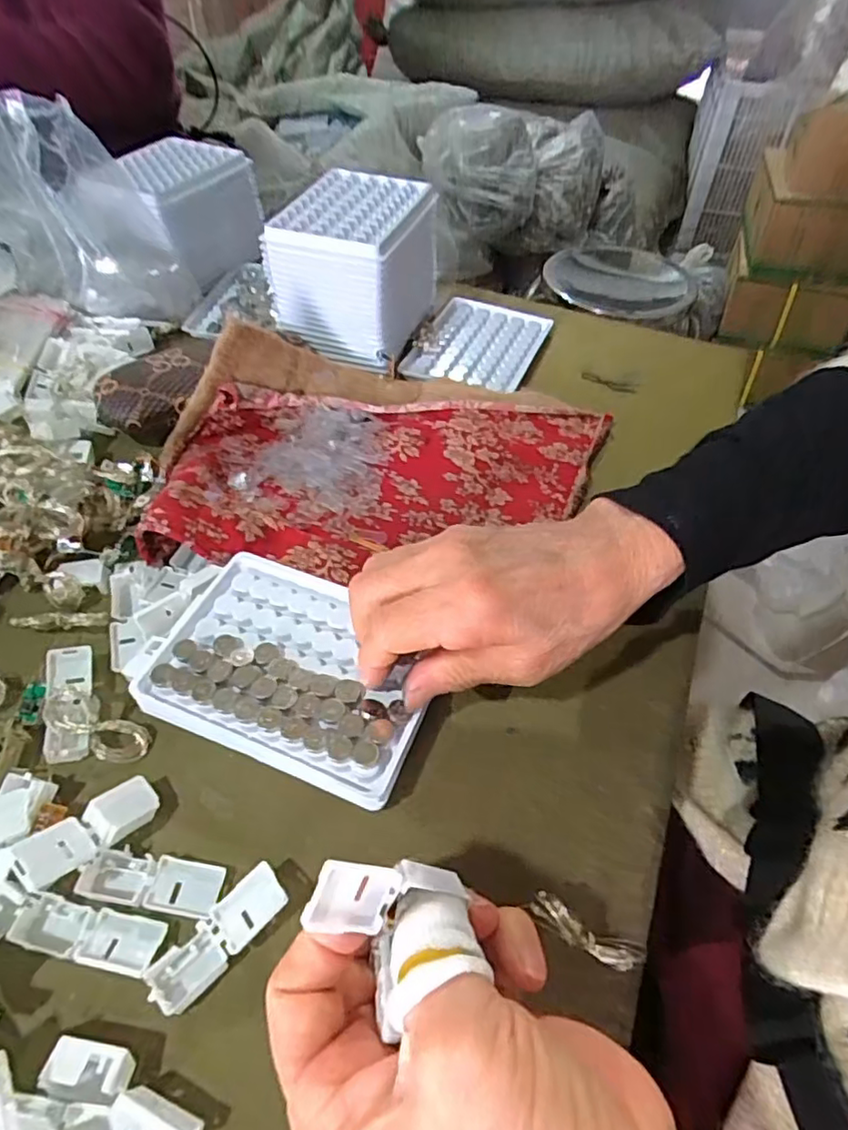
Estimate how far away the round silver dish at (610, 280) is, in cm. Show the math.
Edges: (542, 272), (696, 294)
Actual size ≈ 28.9 cm
Size in pixels = √((696 - 542)² + (294 - 272)²) = 156 px
Focal length ≈ 620 px
Distance = focal length × actual size / size in pixels = 620 × 28.9 / 156 = 114.9 cm
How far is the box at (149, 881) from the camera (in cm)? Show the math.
Edges: (80, 870), (220, 895)
Actual size ≈ 5.8 cm
Size in pixels = √((220 - 80)² + (895 - 870)²) = 142 px
Distance = focal length × actual size / size in pixels = 620 × 5.8 / 142 = 25.3 cm
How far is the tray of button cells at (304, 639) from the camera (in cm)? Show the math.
Edges: (176, 621), (419, 727)
Actual size ≈ 12.9 cm
Size in pixels = √((419 - 176)² + (727 - 621)²) = 265 px
Distance = focal length × actual size / size in pixels = 620 × 12.9 / 265 = 30.2 cm
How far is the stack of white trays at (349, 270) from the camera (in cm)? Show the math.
Edges: (350, 170), (351, 364)
Actual size ≈ 15.3 cm
Size in pixels = √((351 - 350)² + (364 - 170)²) = 194 px
Distance = focal length × actual size / size in pixels = 620 × 15.3 / 194 = 48.9 cm
